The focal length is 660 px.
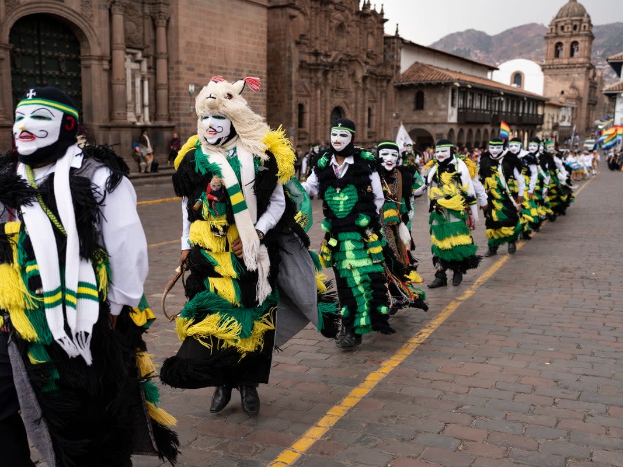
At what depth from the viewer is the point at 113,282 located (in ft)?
9.58

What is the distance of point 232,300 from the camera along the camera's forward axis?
415 cm

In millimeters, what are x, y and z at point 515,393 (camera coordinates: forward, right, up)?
(4850, 1510, -1180)

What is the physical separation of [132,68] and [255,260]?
2418 cm

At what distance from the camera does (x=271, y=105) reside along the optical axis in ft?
122

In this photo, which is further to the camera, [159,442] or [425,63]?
[425,63]

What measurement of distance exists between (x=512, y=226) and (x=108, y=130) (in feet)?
59.4

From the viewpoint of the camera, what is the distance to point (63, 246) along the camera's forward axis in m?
2.81

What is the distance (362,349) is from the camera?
6.03 m

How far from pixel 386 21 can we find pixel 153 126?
24700mm

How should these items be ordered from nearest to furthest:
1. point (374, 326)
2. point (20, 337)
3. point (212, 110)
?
point (20, 337) → point (212, 110) → point (374, 326)

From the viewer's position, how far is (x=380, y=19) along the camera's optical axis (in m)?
45.5

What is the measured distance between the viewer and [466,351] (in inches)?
232

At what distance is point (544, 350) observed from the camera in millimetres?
5897

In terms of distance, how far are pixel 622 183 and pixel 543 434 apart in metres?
30.5

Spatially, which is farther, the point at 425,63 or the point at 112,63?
the point at 425,63

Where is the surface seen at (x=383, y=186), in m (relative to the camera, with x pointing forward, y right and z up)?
(6.75, 0.74, 0.48)

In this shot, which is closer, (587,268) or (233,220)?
(233,220)

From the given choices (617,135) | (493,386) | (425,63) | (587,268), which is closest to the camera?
(493,386)

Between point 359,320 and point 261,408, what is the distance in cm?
163

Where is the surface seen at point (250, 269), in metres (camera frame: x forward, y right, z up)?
(4.15, -0.39, -0.23)

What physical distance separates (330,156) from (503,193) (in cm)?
584

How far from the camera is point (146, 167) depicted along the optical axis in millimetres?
25738
